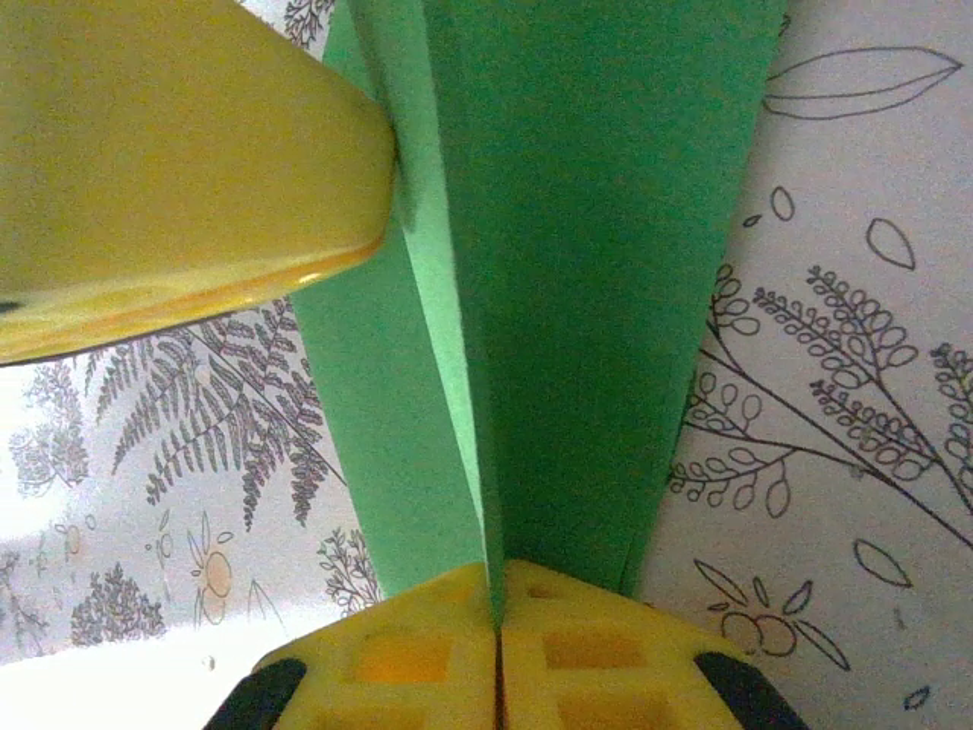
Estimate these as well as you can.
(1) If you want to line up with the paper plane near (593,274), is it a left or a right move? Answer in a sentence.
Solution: With the gripper as reference, the paper plane near (593,274) sits to the right.
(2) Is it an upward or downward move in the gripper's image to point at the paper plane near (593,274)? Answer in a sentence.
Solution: For the jaws to point directly at the paper plane near (593,274), the camera frame direction is up.
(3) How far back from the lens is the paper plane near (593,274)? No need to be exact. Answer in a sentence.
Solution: The camera sees the paper plane near (593,274) at a depth of 9 cm.
